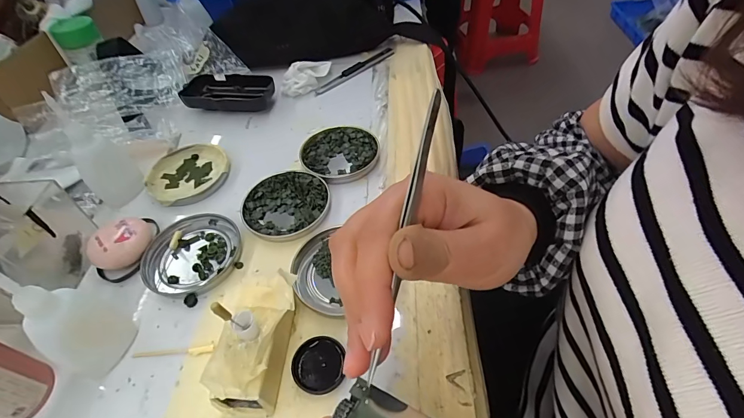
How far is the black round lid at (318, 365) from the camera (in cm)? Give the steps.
Opposite edges: (318, 336), (318, 395)
Actual size parallel to the image plane ≈ 3.9 cm
Apparent size = 395 − 336 = 59 px
Focal length ≈ 380 px
Depth = focal length × actual size ÷ apparent size = 380 × 3.9 ÷ 59 = 25.1 cm
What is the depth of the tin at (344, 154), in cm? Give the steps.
Opposite edges: (298, 155), (378, 155)
Actual size parallel to the image plane ≈ 8.1 cm
Apparent size = 378 − 298 = 80 px
Depth = focal length × actual size ÷ apparent size = 380 × 8.1 ÷ 80 = 38.5 cm
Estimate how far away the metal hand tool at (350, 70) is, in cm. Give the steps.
Opposite edges: (314, 91), (393, 50)
Actual size parallel to the image plane ≈ 11.6 cm
Apparent size = √((393 − 314)² + (91 − 50)²) = 89 px
Depth = focal length × actual size ÷ apparent size = 380 × 11.6 ÷ 89 = 49.5 cm
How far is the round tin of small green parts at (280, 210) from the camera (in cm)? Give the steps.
Opposite edges: (241, 206), (330, 205)
Actual size parallel to the image plane ≈ 8.0 cm
Apparent size = √((330 − 241)² + (206 − 205)²) = 89 px
Depth = focal length × actual size ÷ apparent size = 380 × 8.0 ÷ 89 = 34.2 cm
